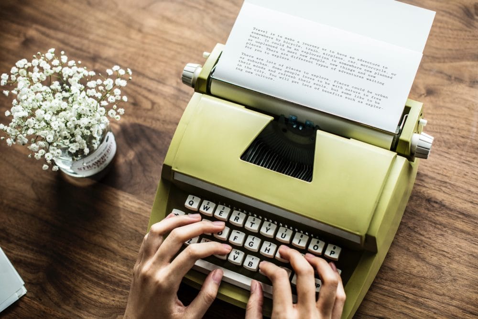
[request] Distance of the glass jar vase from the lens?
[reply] That's 840 mm.
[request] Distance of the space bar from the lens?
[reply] That's 788 mm.
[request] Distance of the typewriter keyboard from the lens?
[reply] That's 782 mm.
